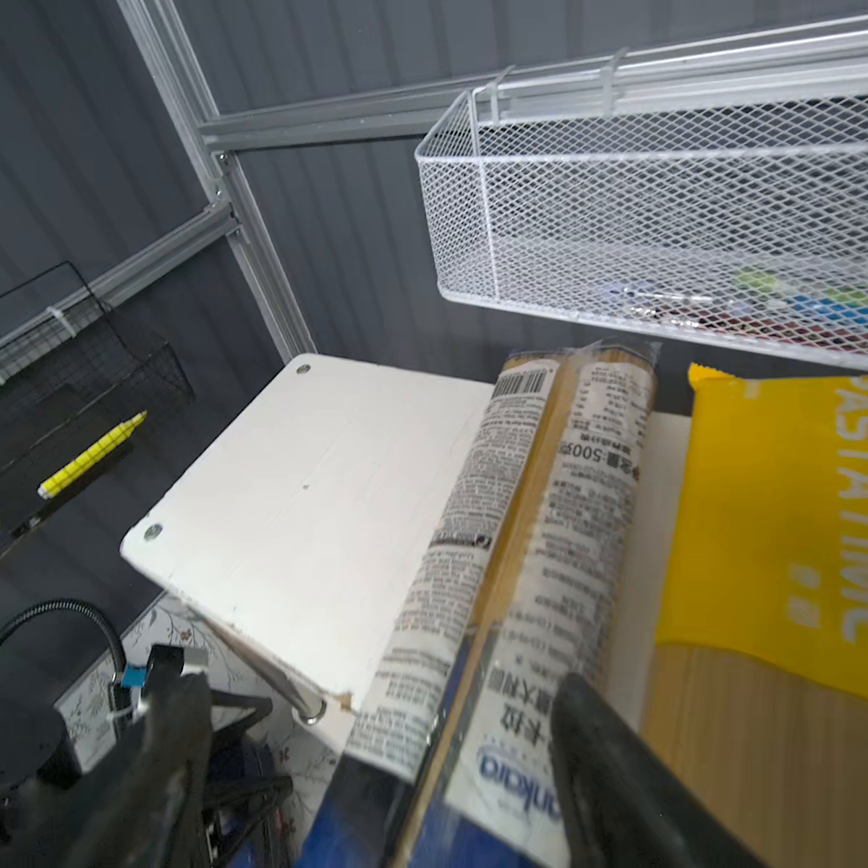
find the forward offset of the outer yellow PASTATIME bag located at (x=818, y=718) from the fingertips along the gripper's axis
Looks like 2.5 cm.
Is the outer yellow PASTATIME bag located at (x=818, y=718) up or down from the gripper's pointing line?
It's down in the gripper's frame.
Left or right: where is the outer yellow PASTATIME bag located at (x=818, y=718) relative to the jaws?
From what I can see, right.
